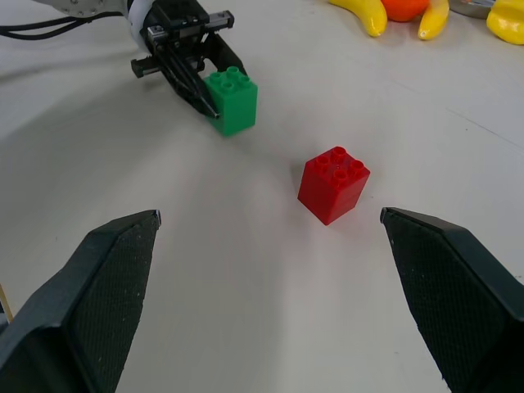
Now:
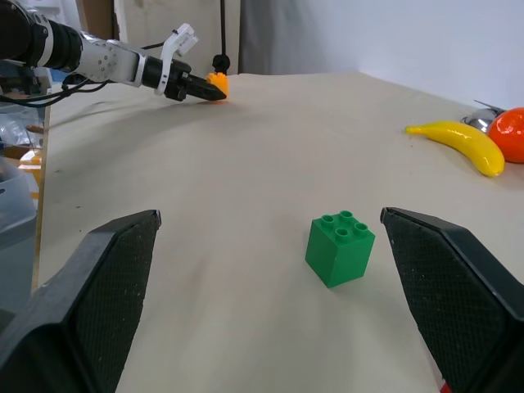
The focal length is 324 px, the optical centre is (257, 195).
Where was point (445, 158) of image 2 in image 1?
[340, 21]
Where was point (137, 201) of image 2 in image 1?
[40, 95]
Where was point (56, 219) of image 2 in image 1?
out of view
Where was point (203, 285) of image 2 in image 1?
[119, 157]
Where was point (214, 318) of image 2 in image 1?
[133, 180]
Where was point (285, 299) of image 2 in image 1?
[190, 157]
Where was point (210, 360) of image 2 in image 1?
[132, 207]
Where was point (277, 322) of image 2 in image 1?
[185, 174]
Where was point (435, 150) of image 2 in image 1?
[332, 14]
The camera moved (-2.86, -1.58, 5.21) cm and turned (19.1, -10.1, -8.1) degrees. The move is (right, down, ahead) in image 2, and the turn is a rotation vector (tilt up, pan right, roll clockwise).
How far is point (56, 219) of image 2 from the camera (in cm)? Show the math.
In image 1: out of view, so can't triangulate
Depth by eye ≈ 27.8 cm
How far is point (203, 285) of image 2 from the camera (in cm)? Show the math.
In image 1: (119, 157)
Lens distortion: small
With the camera's turn undone = (119, 157) rotated by (-19.1, 10.1, 8.1) degrees = (181, 251)
Disparity in y = 251 - 285 = -34 px
Pixels from centre = 251 - 195 = 56 px
Depth = (focal length · move down - pixels from centre · move ahead) / disparity = (324 · (-1.58) - 56 · 5.21) / (-34) = (-511.92 - 291.76) / (-34) = -803.68 / (-34) = 23.6 cm
